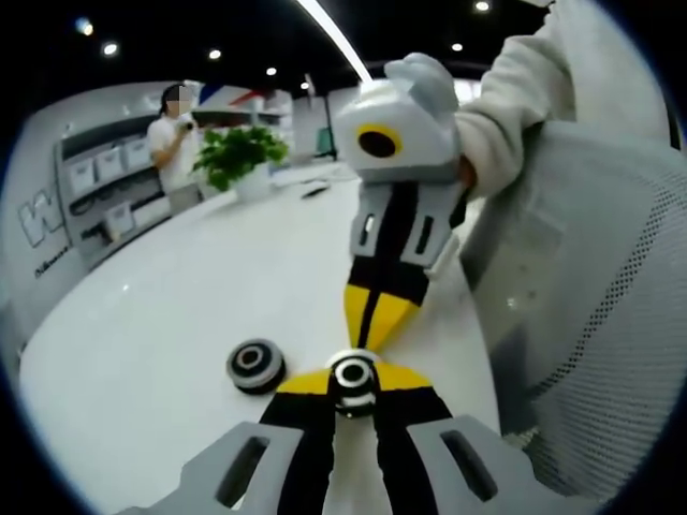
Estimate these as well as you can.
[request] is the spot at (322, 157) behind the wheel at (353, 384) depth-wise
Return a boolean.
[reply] true
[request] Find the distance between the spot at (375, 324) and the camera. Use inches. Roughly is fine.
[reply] 5 in
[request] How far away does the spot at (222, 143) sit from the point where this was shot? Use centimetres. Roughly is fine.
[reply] 64 cm
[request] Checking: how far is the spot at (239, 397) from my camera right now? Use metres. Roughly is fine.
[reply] 0.13 m
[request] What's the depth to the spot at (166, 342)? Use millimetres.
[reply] 173 mm
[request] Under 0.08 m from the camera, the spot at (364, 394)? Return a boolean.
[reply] false
